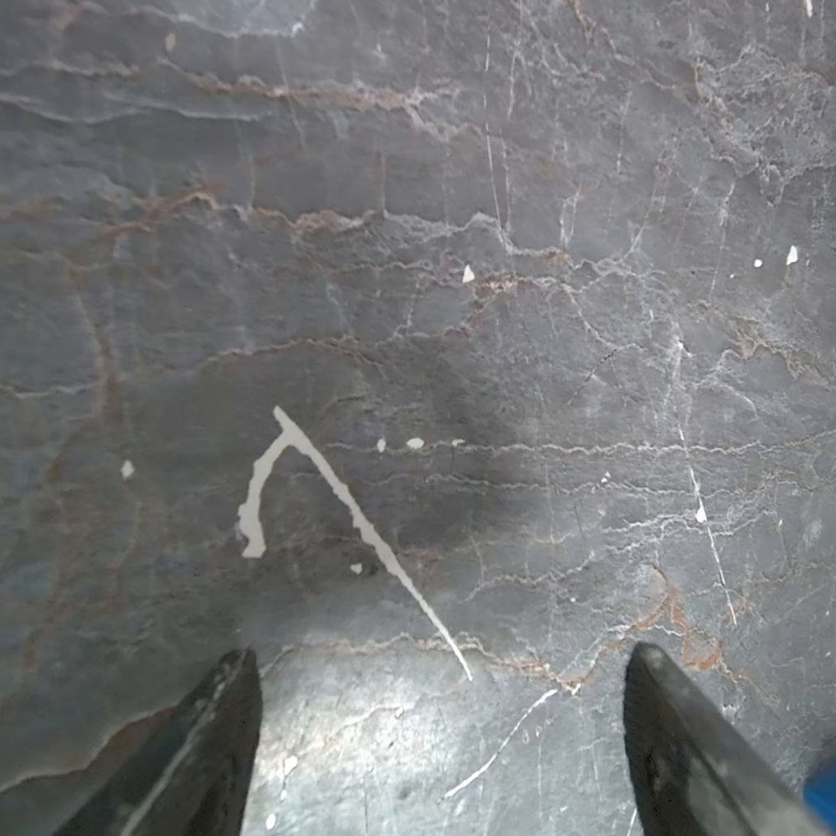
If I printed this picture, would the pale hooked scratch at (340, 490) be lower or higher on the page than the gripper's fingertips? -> higher
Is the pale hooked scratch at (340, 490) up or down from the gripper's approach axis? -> up
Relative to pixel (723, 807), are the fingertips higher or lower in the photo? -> higher
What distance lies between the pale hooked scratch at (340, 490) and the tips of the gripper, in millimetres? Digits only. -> 37
